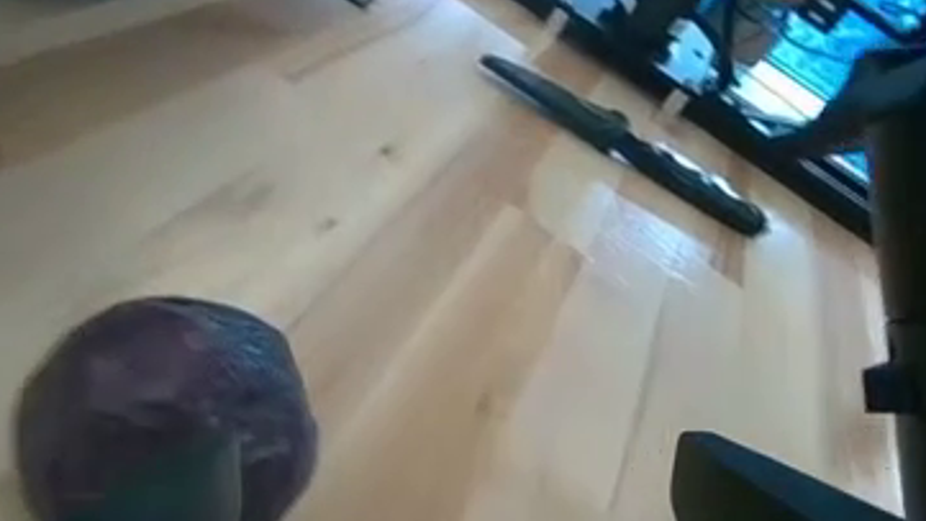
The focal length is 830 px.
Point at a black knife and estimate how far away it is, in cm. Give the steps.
Pixel: (593, 124)
Edge pixels: (485, 56), (765, 224)
Span in pixels = sqrt((765 - 485)**2 + (224 - 56)**2) = 327 px
Physical span ~ 20.1 cm
Distance from the camera = focal length * physical span / span in pixels = 830 * 20.1 / 327 = 51.0 cm
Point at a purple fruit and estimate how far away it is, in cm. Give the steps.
Pixel: (173, 370)
Edge pixels: (22, 396), (316, 441)
Span in pixels = sqrt((316 - 22)**2 + (441 - 396)**2) = 297 px
Physical span ~ 6.2 cm
Distance from the camera = focal length * physical span / span in pixels = 830 * 6.2 / 297 = 17.3 cm
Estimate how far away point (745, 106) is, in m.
0.64
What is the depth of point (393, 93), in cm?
42.3
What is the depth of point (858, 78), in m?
0.21
